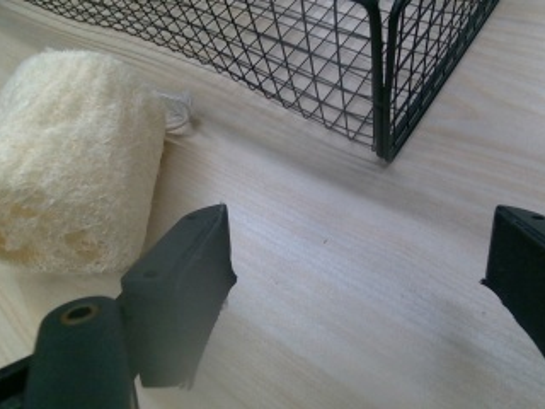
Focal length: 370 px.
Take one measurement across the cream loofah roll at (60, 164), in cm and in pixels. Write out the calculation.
Actual span ≈ 9.1 cm
Edge pixels: (39, 270), (83, 51)
Span in the image = sqrt((83 - 39)^2 + (270 - 51)^2) = 223 px
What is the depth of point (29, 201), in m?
0.121
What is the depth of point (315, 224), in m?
0.159
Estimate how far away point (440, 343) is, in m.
0.130
